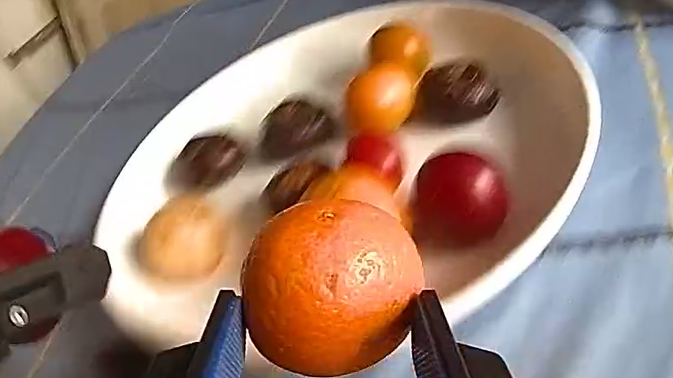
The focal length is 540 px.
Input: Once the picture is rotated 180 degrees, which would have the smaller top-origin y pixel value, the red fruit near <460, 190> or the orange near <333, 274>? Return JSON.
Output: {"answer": "the orange"}
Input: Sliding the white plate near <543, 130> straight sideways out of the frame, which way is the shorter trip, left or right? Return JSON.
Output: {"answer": "right"}
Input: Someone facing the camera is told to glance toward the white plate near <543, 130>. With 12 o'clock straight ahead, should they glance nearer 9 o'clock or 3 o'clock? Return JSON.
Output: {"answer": "9 o'clock"}
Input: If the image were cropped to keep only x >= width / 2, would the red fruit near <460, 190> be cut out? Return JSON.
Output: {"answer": "no"}
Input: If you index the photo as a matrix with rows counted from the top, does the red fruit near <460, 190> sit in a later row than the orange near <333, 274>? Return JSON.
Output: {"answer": "no"}
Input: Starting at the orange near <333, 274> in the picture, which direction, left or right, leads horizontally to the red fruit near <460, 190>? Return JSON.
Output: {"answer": "right"}
